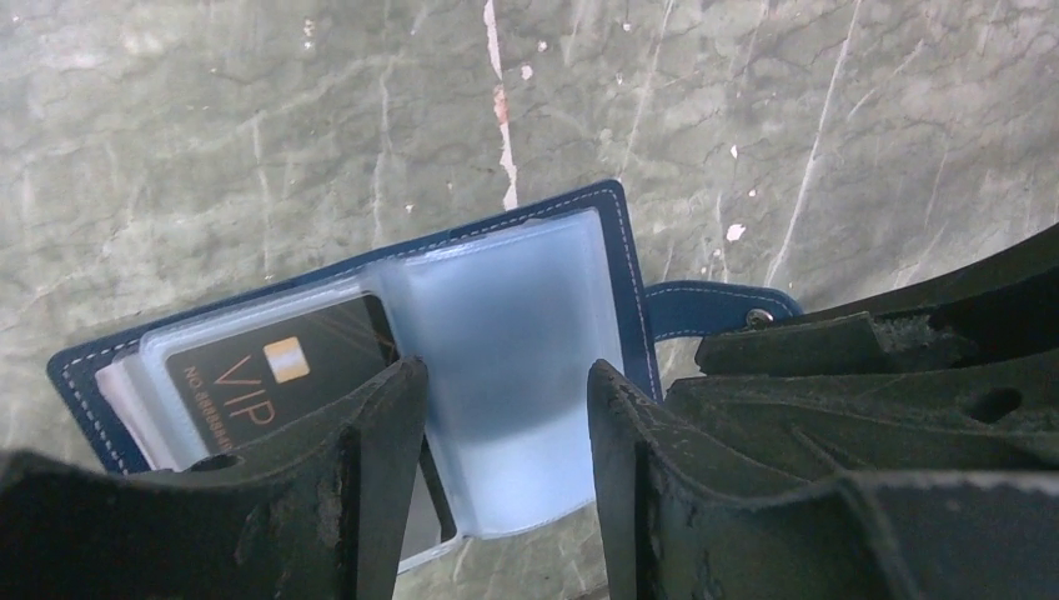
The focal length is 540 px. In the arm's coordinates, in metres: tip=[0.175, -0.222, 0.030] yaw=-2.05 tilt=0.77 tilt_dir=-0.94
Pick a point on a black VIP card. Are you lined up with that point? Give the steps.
Black VIP card: pixel (262, 375)
Spot straight below the gripper: (495, 358)
Error right in the picture ≈ -0.062 m
Error up in the picture ≈ -0.001 m
Picture right, in the arm's axes = (cos(yaw), sin(yaw)) = (cos(-2.05), sin(-2.05)) = (-0.461, -0.887)
Picture up, in the arm's axes = (-sin(yaw), cos(yaw)) = (0.887, -0.461)
Move = error right * picture right + error up * picture up = -0.062 * (-0.461, -0.887) + (-0.001) * (0.887, -0.461) = (0.028, 0.055) m
New position = tip + move = (0.175, -0.222) + (0.028, 0.055) = (0.203, -0.167) m
Length of the move = sqrt(0.028^2 + 0.055^2) = 0.062 m
Lined up (within 0.02 m)? 0.062 >= 0.02, so no
